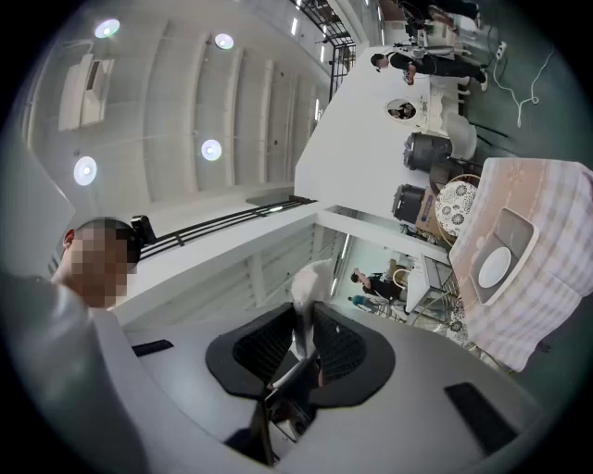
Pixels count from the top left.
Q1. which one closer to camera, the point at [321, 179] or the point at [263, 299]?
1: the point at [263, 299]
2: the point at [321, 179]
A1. 1

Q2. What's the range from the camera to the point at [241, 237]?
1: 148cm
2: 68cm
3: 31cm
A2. 1

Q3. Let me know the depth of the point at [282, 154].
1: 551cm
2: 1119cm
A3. 1

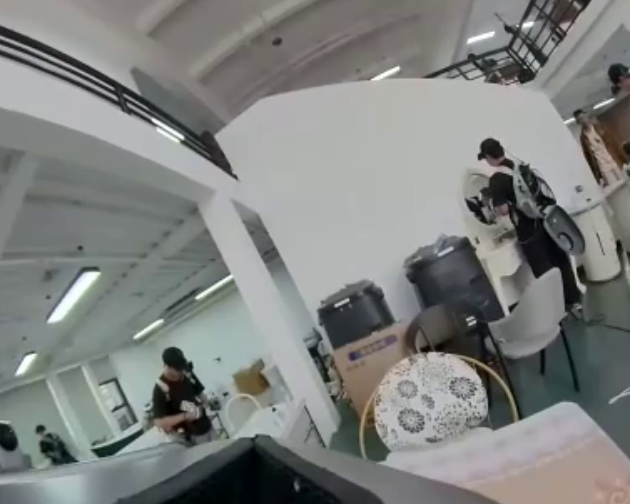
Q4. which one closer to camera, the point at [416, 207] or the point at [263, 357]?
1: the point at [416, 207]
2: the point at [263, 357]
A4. 1

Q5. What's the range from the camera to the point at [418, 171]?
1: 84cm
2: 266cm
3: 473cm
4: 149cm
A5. 2

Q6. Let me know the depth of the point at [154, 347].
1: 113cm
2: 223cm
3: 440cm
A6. 3

